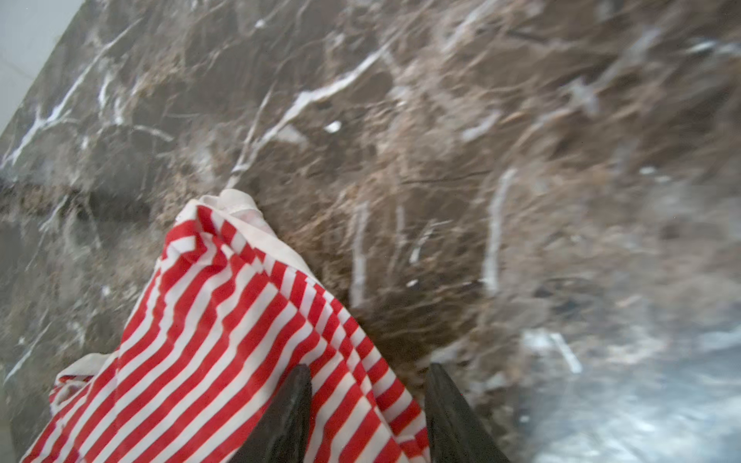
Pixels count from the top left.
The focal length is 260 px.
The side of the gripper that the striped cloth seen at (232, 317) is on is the left.
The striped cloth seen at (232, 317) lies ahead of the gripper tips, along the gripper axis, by 0.8 centimeters.
